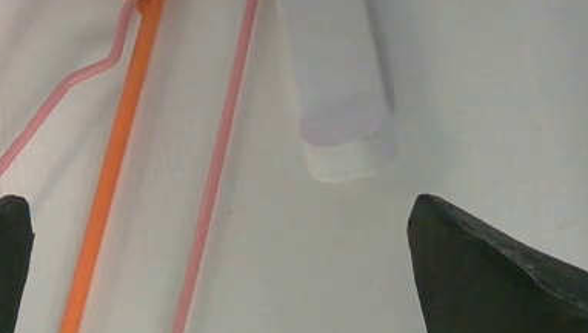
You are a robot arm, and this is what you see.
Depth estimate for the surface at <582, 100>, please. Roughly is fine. 23 cm
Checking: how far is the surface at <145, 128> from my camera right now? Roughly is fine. 25 cm
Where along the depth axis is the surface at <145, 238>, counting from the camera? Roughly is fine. 25 cm
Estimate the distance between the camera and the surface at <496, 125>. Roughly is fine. 23 cm
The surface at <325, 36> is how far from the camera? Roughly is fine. 23 cm
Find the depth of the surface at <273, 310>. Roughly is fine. 24 cm
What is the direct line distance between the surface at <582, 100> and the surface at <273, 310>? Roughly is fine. 13 cm
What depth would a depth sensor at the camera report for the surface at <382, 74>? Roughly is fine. 24 cm
